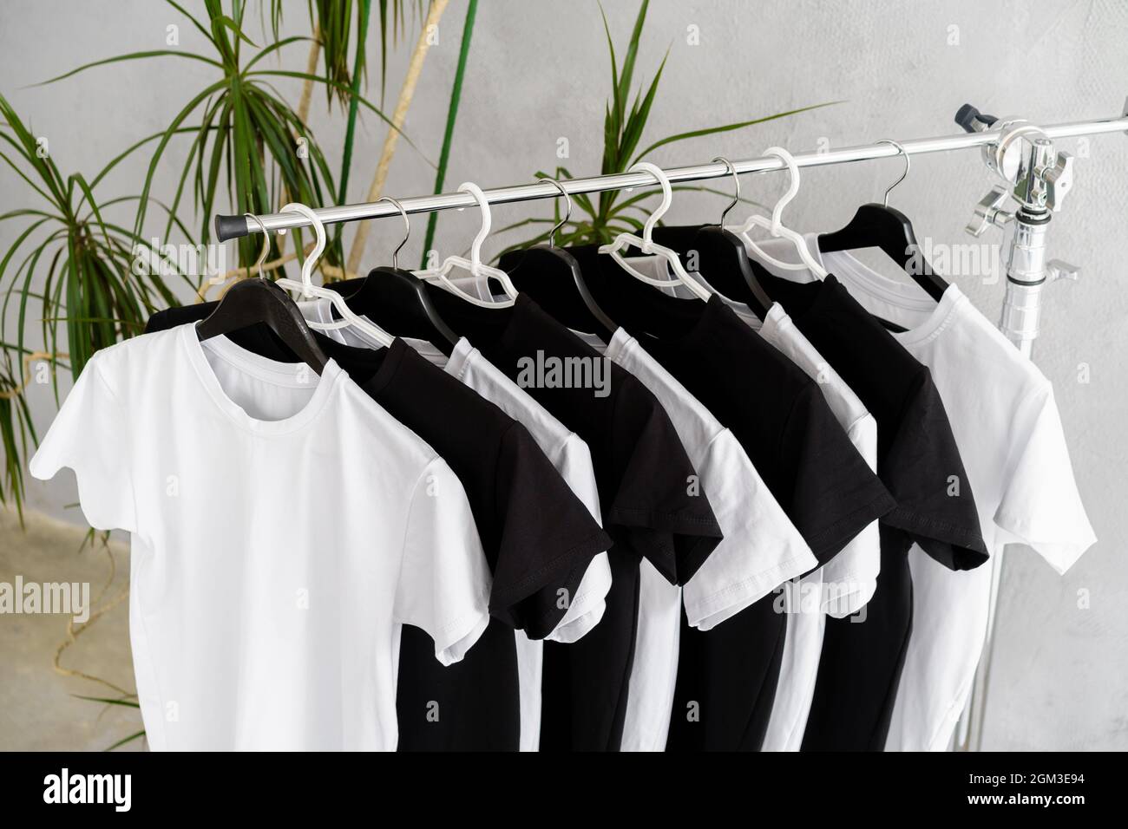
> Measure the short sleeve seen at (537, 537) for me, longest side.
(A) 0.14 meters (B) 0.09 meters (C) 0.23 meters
C
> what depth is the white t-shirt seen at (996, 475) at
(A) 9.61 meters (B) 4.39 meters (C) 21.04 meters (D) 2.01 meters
D
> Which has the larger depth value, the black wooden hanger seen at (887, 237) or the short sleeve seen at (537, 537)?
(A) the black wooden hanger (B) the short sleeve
A
